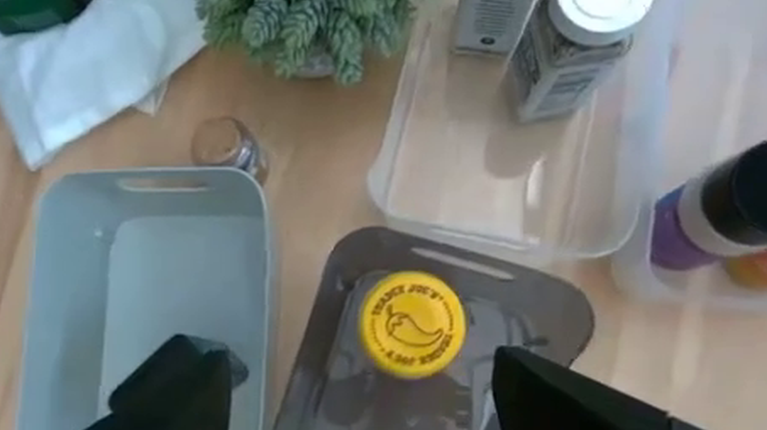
Q: Suppose a robot must pull the small jar seen at (226, 146), not push it, so it lines up with the image centre. Which side of the small jar seen at (226, 146) should the gripper hold, right or left?
A: right
Q: Someone sees this photo directly on a screen. Which half, right or left, should they look at to find the small jar seen at (226, 146)?
A: left
